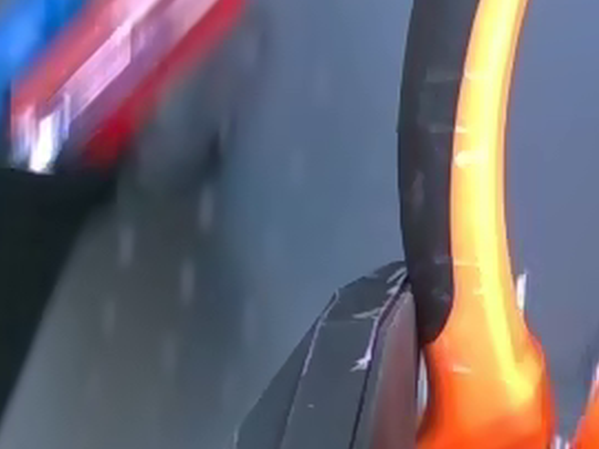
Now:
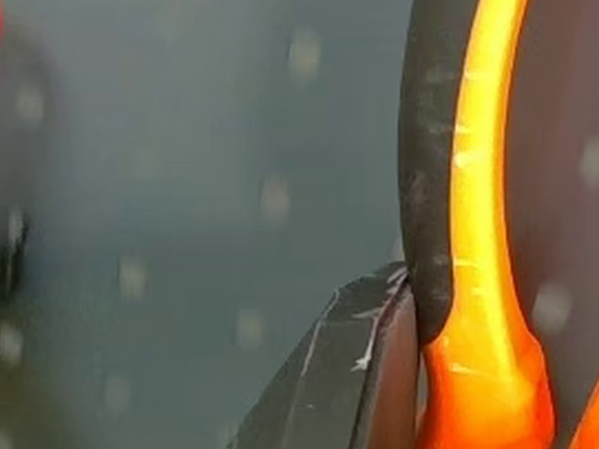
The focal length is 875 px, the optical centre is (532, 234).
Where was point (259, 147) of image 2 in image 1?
[397, 102]
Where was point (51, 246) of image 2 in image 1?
[251, 156]
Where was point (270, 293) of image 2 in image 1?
[390, 197]
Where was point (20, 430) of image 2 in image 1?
[207, 280]
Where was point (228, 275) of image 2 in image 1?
[365, 183]
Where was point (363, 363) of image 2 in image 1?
on the gripper
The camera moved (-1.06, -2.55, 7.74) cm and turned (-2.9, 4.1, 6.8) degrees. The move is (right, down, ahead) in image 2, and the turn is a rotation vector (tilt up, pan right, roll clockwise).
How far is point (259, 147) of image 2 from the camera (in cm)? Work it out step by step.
Match in image 1: (397, 102)
Lens distortion: small
Corrected for the turn = (397, 102) rotated by (2.9, -4.1, -6.8) degrees = (313, 75)
Parallax in y = 75 - 147 = -72 px
Pixels from centre = 75 - 234 = -159 px
Depth = (focal length × move down - pixels from centre × move ahead) / parallax = (875 × (-2.55) - (-159) × 7.74) / (-72) = (-2231.25 - (-1230.66)) / (-72) = -1000.59 / (-72) = 13.9 cm
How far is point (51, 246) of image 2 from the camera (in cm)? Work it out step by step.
Match in image 1: (251, 156)
Lens distortion: small
Corrected for the turn = (251, 156) rotated by (2.9, -4.1, -6.8) degrees = (168, 147)
Parallax in x = 168 - 51 = 117 px
Pixels from centre = 168 - 532 = -364 px
Depth = (focal length × move right - pixels from centre × move ahead) / parallax = (875 × (-1.06) - (-364) × 7.74) / 117 = (-927.5 - (-2817.36)) / 117 = 1889.86 / 117 = 16.2 cm
